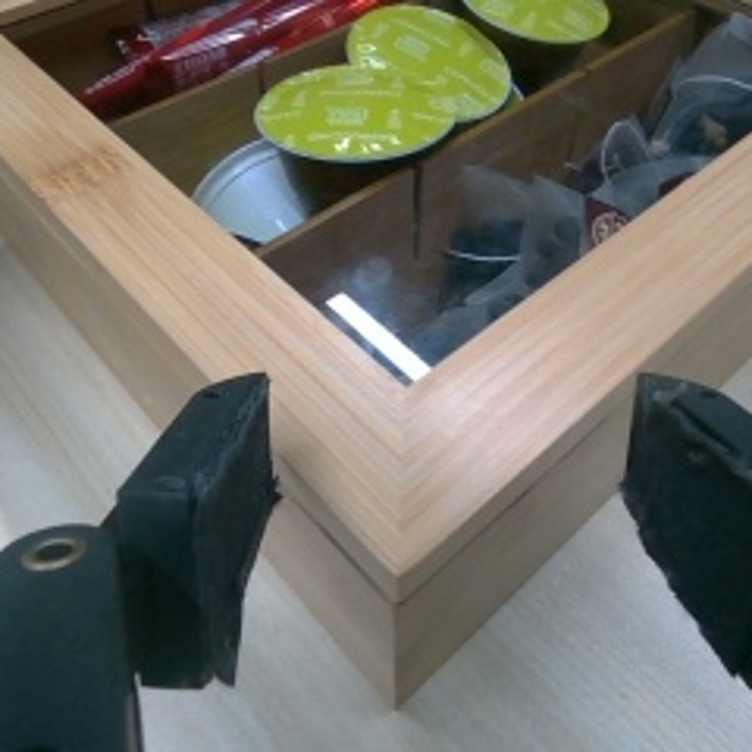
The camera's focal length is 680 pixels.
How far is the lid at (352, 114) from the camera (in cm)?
17.8
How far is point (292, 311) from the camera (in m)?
0.12
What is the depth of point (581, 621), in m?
0.18
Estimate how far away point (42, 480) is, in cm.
20.1
